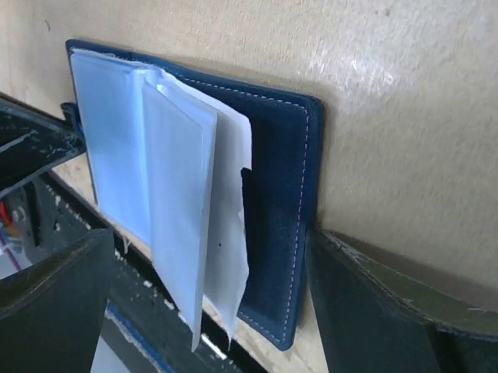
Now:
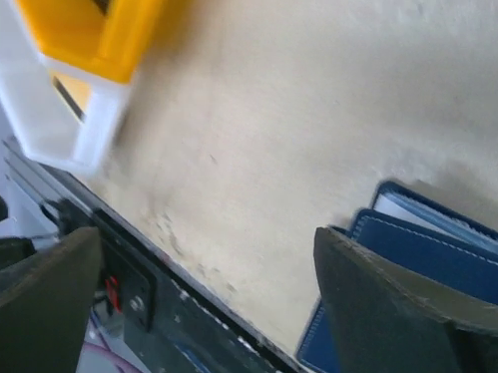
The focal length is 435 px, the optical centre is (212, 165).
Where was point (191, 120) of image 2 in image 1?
out of view
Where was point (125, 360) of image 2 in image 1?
hidden
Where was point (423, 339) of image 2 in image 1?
on the gripper
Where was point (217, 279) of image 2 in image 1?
[81, 179]
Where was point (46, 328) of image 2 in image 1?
on the gripper
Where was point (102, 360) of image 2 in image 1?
hidden
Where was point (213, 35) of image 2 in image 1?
out of view
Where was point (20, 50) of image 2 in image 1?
out of view
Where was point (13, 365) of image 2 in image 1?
on the gripper
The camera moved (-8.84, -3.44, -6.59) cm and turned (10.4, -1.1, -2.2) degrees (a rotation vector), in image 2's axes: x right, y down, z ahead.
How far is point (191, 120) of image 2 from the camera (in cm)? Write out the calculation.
In image 1: out of view, so can't triangulate
Estimated depth ≈ 33.6 cm
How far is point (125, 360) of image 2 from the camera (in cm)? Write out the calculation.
In image 1: hidden, so can't triangulate
Estimated depth ≈ 50.8 cm
